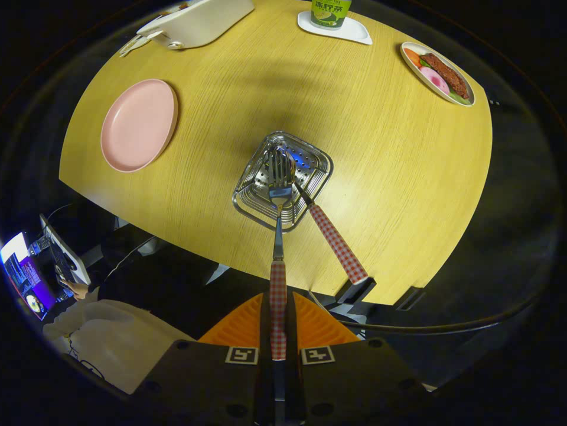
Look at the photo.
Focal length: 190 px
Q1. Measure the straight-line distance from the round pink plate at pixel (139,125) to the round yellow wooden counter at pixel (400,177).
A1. Roughly 46.2 cm.

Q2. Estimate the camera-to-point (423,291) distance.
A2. Roughly 32.3 cm.

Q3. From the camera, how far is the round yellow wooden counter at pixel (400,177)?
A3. Roughly 26.3 cm.

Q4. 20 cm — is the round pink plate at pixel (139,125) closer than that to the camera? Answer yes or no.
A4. No.

